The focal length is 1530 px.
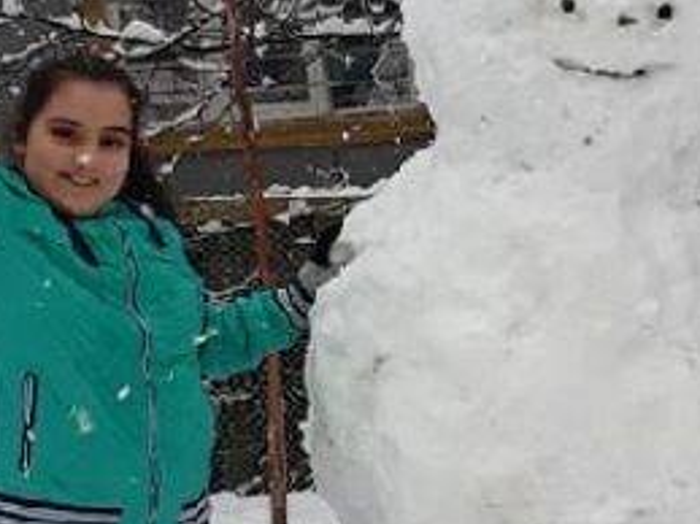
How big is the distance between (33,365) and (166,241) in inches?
13.5

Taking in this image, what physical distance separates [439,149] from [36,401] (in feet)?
2.48

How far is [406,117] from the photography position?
855cm

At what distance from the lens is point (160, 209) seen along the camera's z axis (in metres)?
2.72

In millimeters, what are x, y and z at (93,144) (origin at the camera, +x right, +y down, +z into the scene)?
(-404, -186, 2502)

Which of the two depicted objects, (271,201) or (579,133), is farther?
(271,201)

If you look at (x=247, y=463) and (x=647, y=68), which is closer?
(x=647, y=68)

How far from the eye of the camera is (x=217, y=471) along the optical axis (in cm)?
760

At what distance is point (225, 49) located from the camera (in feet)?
22.4

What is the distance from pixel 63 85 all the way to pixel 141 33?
4498mm

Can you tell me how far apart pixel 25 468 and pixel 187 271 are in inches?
17.5

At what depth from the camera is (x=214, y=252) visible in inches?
299

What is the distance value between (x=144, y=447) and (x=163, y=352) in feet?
0.52

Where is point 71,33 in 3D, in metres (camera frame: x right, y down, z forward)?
(-1.24, -1.02, 7.09)

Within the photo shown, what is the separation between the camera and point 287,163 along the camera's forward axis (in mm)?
8762

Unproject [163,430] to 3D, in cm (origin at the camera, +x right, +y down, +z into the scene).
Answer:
(-29, 27, 247)

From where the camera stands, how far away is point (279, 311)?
2.83 m

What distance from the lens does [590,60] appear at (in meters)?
2.31

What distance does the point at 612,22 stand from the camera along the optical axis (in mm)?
2285

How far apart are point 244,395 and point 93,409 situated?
5.09m

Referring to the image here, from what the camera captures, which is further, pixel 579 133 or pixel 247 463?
pixel 247 463
